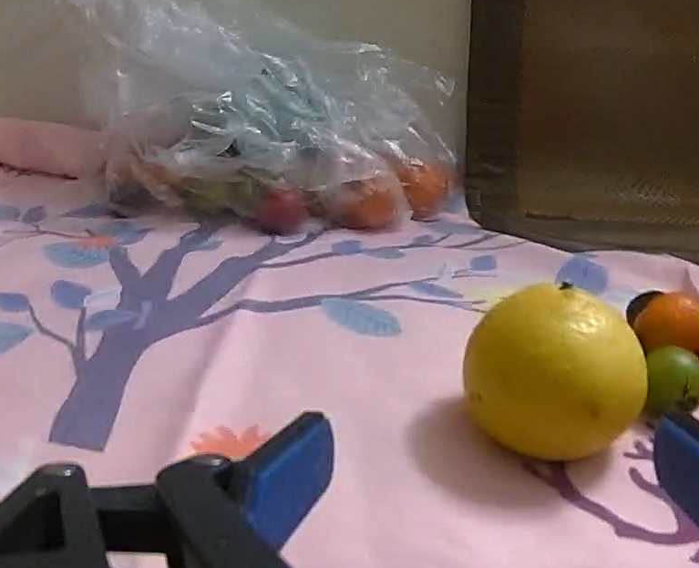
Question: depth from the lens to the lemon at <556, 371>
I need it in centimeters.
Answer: 20.1 cm

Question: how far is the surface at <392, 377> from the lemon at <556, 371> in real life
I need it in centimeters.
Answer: 7.8 cm

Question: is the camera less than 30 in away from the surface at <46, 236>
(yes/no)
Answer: yes

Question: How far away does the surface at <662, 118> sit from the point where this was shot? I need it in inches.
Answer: 16.9 in

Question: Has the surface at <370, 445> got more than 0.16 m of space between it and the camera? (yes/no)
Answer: yes

